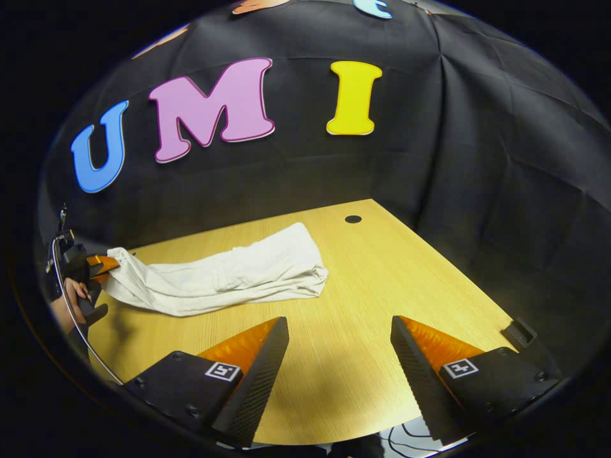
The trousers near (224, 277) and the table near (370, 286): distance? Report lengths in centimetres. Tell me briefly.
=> The straight-line distance between the trousers near (224, 277) and the table near (370, 286) is 34.7 centimeters.
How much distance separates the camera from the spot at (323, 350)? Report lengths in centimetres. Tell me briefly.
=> Looking through the camera, the spot at (323, 350) is about 29.3 centimeters away.
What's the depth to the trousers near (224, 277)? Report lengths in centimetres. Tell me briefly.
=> Looking through the camera, the trousers near (224, 277) is about 46.8 centimeters away.
